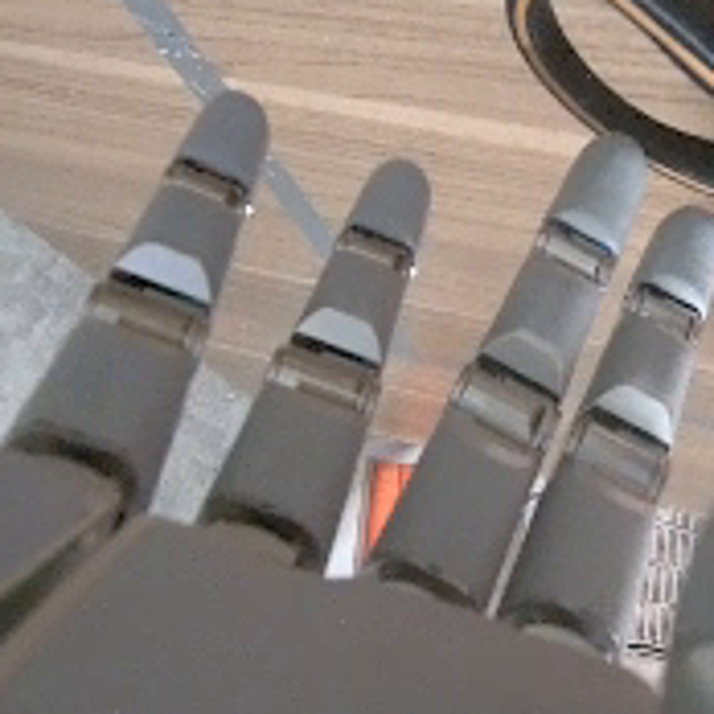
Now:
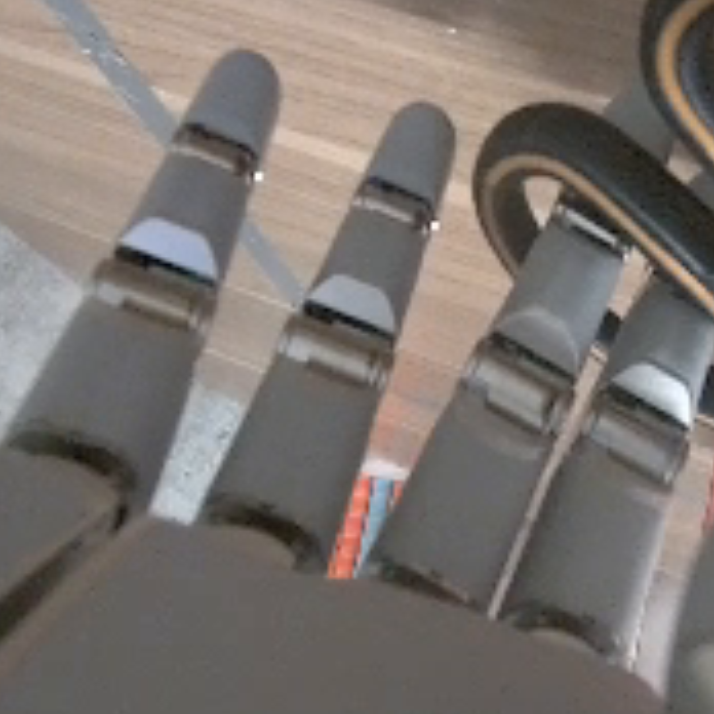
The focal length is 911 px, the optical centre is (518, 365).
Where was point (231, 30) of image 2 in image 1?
[301, 6]
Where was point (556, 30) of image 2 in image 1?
out of view
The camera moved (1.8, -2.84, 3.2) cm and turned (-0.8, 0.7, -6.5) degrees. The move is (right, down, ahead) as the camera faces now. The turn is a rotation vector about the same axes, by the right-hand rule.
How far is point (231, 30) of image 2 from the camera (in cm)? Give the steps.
Match in image 1: (301, 6)
Lens distortion: small, but non-square pixels can throw off triangulation
Depth by eye ≈ 23.1 cm
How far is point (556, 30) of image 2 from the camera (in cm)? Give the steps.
Match in image 1: out of view, so can't triangulate
Depth by eye ≈ 18.2 cm
